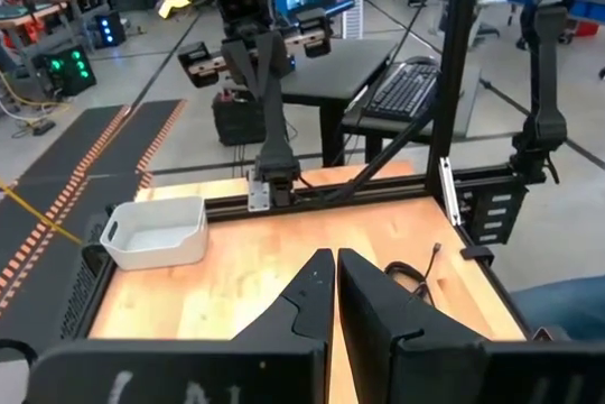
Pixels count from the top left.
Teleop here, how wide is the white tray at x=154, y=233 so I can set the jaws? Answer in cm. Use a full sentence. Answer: Edge to edge, the white tray at x=154, y=233 spans 20.6 centimetres.
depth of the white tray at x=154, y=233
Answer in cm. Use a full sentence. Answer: Looking through the camera, the white tray at x=154, y=233 is about 81.2 centimetres away.
